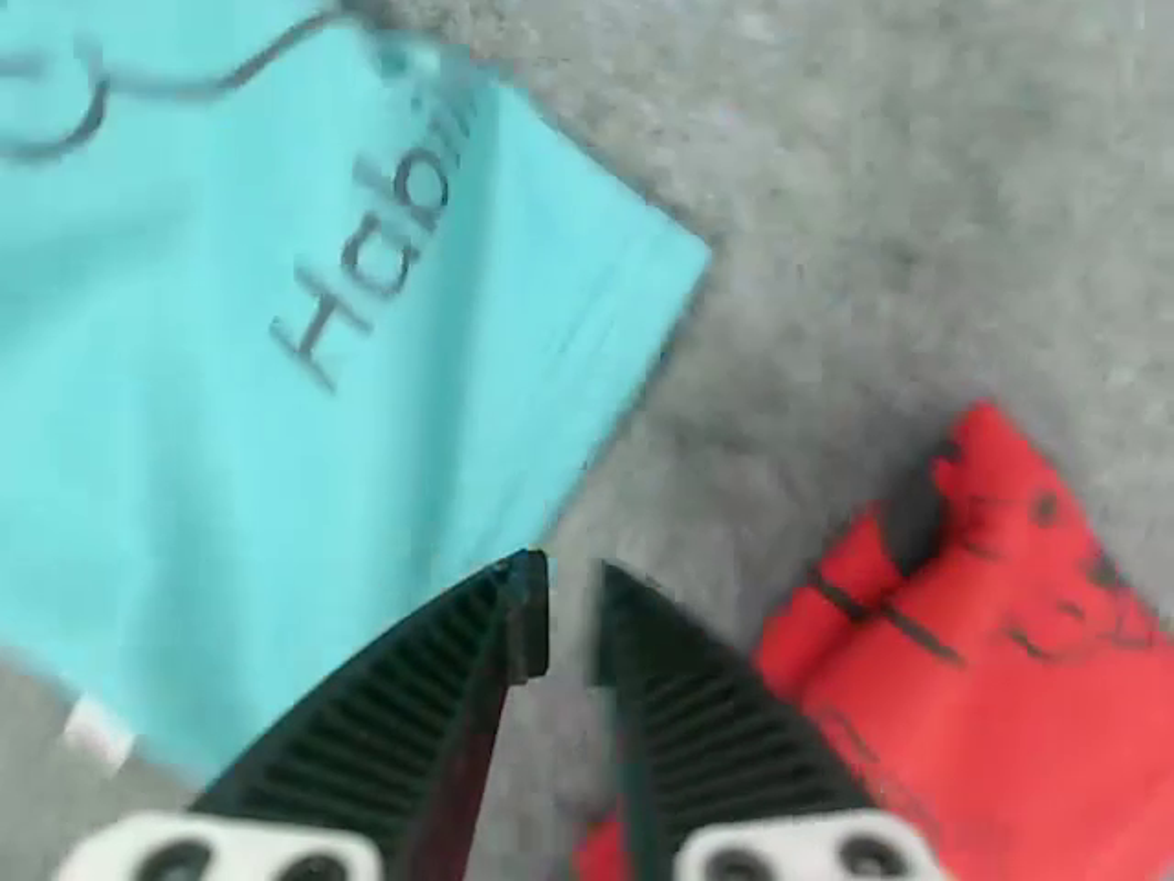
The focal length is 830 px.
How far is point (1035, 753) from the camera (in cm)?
19.0
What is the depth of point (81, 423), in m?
0.176
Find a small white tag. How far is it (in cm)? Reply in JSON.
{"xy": [92, 733], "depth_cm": 18.7}
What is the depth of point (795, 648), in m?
0.206
